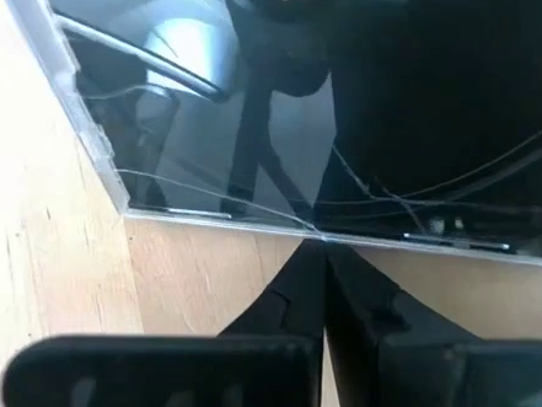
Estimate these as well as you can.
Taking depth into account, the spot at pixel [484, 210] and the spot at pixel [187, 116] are 7 cm apart.
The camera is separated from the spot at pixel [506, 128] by 8 cm.
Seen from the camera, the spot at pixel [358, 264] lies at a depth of 9 cm.
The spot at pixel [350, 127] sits 9 cm from the camera.
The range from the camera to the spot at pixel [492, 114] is 8 cm.
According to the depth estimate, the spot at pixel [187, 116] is 10 cm from the camera.
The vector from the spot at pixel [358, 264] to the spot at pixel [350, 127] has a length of 3 cm.
